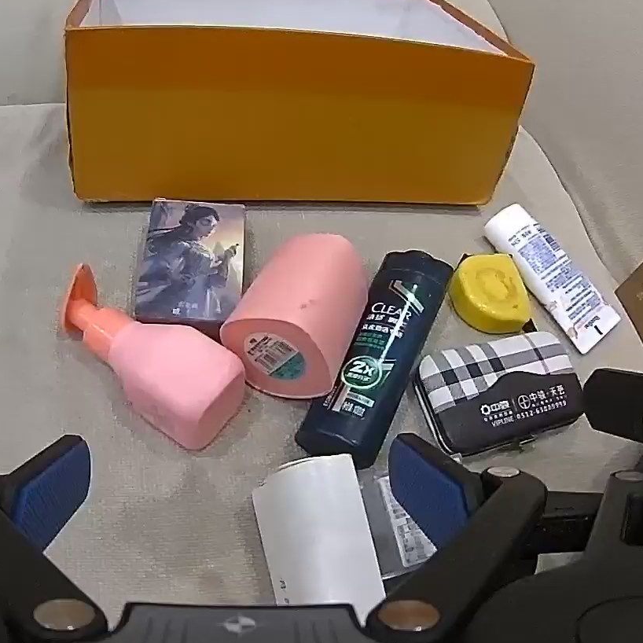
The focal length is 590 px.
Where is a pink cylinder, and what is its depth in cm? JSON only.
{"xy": [291, 322], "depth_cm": 24.8}
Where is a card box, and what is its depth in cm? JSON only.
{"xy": [193, 262], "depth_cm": 30.8}
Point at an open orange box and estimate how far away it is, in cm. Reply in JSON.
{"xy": [299, 116], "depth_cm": 32.2}
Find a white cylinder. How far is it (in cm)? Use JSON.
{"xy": [318, 525], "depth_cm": 20.7}
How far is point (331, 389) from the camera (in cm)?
26.6
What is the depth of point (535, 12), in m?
0.54
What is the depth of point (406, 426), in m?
0.29
